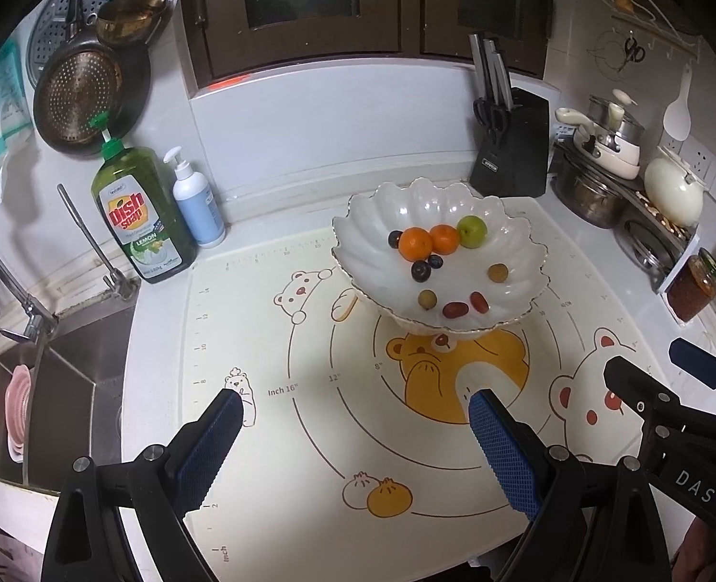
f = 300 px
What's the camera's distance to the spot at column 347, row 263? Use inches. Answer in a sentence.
I'd say 14.1 in.
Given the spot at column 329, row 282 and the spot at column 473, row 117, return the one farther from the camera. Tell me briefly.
The spot at column 473, row 117.
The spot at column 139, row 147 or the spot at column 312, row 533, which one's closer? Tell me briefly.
Closer: the spot at column 312, row 533
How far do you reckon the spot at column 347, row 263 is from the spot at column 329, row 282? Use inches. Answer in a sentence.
They're about 2.1 in apart.
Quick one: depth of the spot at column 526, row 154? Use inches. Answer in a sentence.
I'd say 17.5 in.
